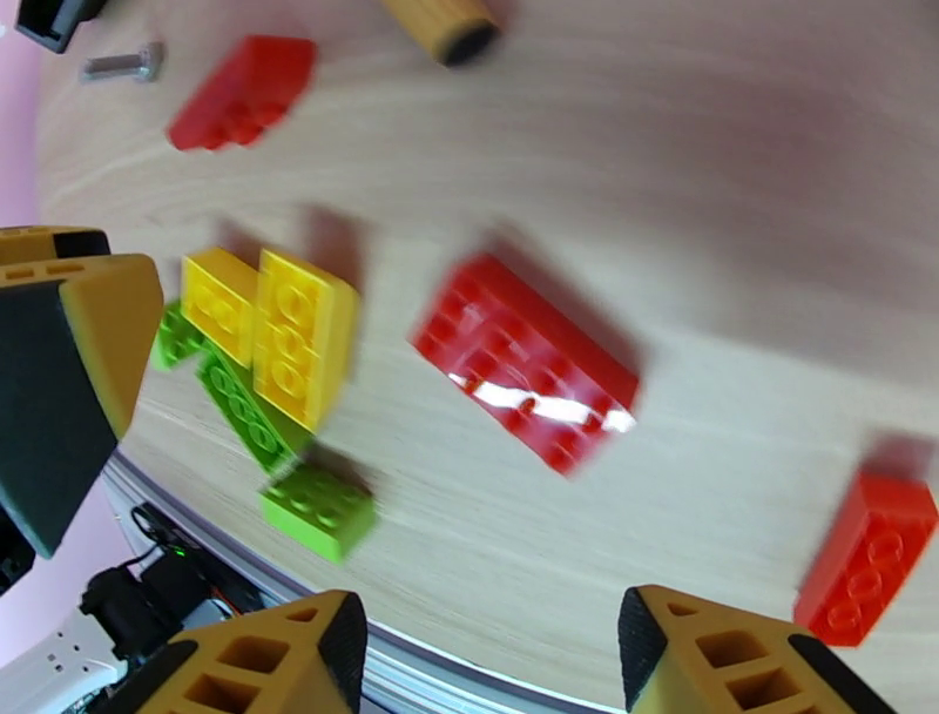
[request] Would the red lego at pixel (493, 336) have to shift left in the image to move horizontally toward the yellow lego at pixel (220, 285)?
[reply] Yes.
[request] To crop this photo so the red lego at pixel (493, 336) stays in but the yellow lego at pixel (220, 285) is cut off, which side should I trim from, left or right?
[reply] Left.
